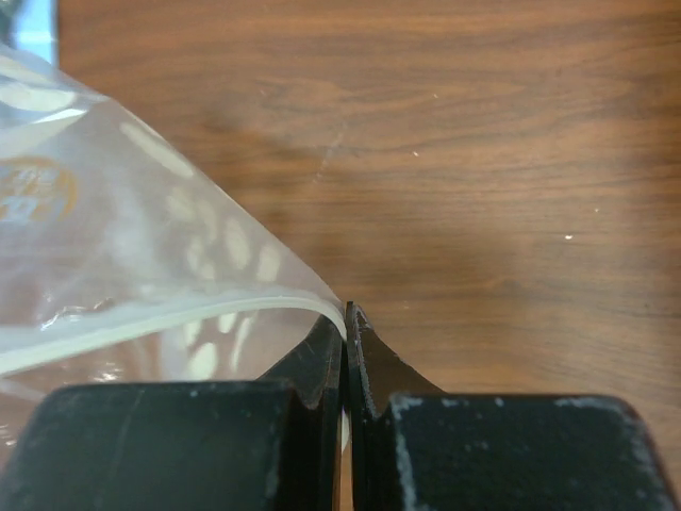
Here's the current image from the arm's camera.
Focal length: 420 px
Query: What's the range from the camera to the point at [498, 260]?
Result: Roughly 261 mm
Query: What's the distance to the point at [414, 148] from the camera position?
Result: Roughly 270 mm
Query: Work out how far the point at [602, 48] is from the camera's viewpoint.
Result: Roughly 233 mm
